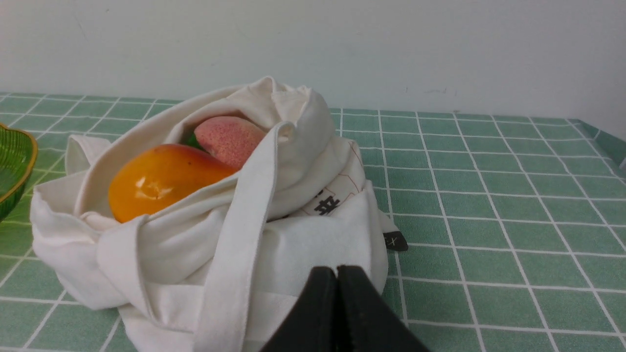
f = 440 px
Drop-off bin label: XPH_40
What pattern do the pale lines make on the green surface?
Grid
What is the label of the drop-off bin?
The drop-off bin label is XPH_40.
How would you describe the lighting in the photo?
The scene is lit by soft, fairly dim and even light.
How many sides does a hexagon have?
A hexagon has six sides.
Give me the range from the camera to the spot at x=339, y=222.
28cm
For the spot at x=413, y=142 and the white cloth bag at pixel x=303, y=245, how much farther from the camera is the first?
27cm
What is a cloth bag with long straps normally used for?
Carrying things
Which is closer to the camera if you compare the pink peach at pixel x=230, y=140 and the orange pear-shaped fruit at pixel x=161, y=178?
the orange pear-shaped fruit
